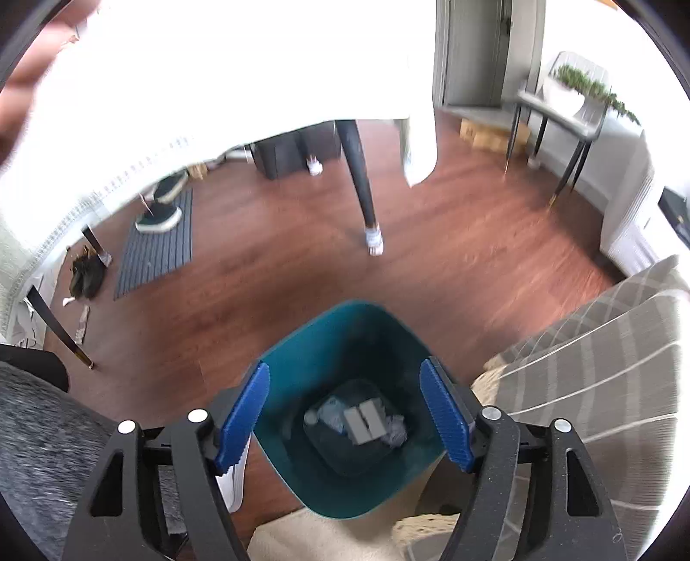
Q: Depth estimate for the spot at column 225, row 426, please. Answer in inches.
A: 2.6 inches
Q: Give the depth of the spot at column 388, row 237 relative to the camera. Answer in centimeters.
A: 81.7 centimeters
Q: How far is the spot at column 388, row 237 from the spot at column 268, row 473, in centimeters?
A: 72.3 centimeters
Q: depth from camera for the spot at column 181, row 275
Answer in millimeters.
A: 771 millimeters
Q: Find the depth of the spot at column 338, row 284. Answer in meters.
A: 0.717 meters
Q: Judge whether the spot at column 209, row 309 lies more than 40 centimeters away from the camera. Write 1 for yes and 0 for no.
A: 1
